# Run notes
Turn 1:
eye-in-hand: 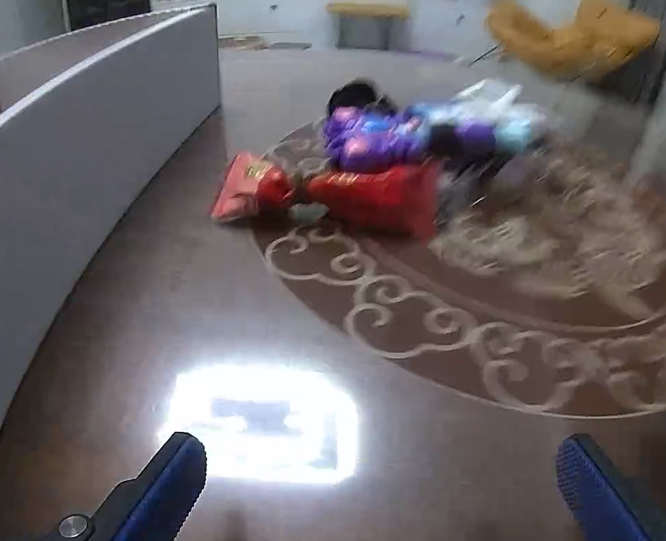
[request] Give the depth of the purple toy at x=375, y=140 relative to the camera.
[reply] around 23.8 centimetres
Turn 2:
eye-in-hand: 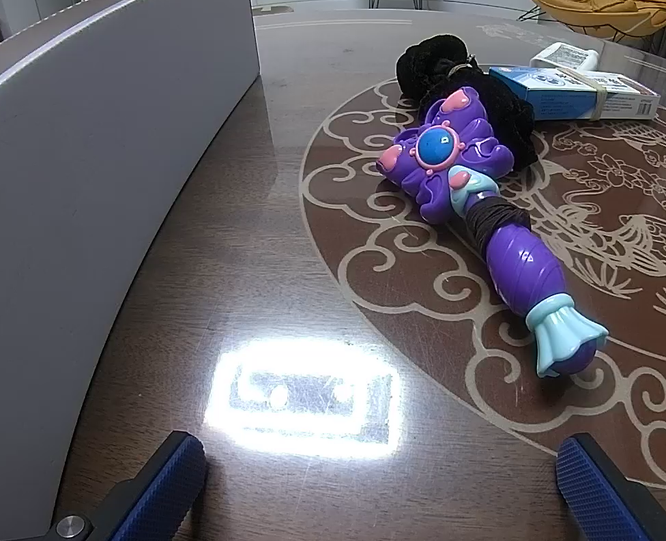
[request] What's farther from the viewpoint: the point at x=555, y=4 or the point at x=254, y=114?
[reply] the point at x=555, y=4
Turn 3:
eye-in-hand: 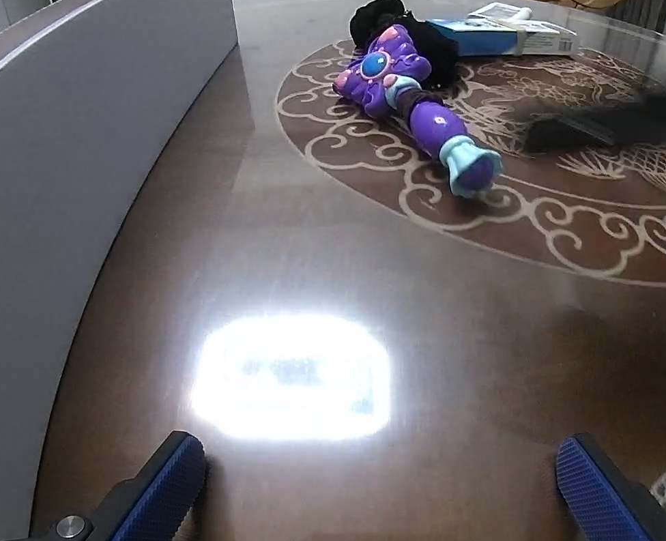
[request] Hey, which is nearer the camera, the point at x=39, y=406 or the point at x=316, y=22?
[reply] the point at x=39, y=406
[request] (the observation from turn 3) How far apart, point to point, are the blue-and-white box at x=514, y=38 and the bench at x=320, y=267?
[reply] around 25.9 centimetres
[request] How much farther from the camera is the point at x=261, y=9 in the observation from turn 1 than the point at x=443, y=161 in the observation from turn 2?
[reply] 223.9 centimetres
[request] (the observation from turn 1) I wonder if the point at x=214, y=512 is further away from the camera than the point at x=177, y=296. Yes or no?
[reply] no
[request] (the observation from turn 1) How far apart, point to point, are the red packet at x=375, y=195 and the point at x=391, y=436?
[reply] around 13.0 centimetres
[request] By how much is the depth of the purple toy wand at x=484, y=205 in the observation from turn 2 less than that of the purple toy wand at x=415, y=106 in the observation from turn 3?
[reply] 4.0 centimetres
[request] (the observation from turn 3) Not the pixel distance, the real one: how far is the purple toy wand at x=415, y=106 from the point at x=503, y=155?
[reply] around 5.1 centimetres
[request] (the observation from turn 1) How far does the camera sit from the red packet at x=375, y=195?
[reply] around 22.9 centimetres
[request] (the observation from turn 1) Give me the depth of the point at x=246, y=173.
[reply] around 25.3 centimetres
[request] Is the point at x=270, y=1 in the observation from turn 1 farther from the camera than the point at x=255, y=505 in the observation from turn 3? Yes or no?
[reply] yes
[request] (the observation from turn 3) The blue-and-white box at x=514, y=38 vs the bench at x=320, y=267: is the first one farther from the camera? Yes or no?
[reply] yes
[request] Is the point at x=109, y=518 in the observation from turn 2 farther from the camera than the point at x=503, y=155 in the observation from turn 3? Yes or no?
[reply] no
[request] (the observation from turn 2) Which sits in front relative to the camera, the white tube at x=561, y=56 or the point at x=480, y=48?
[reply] the white tube at x=561, y=56
